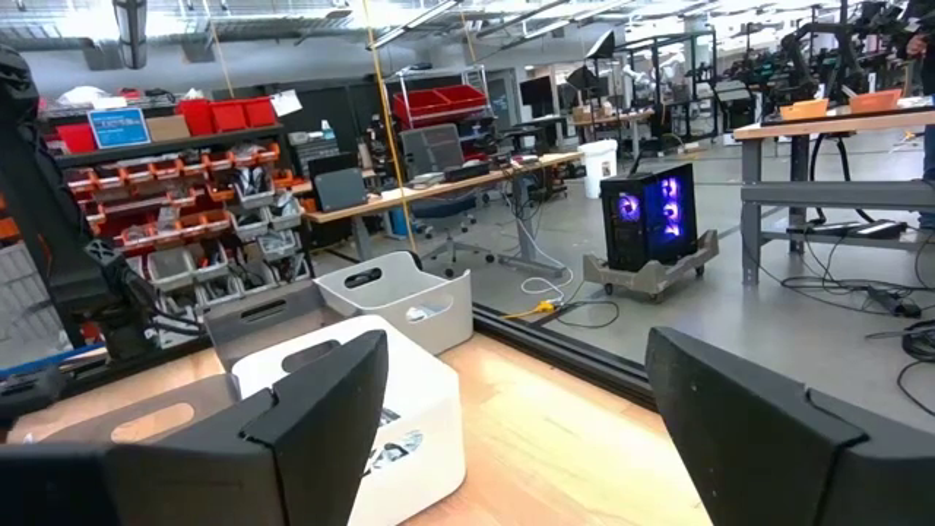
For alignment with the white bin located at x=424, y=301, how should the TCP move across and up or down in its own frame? left 6.3 centimetres, down 16.8 centimetres
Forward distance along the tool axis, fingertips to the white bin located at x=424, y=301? 38.2 centimetres
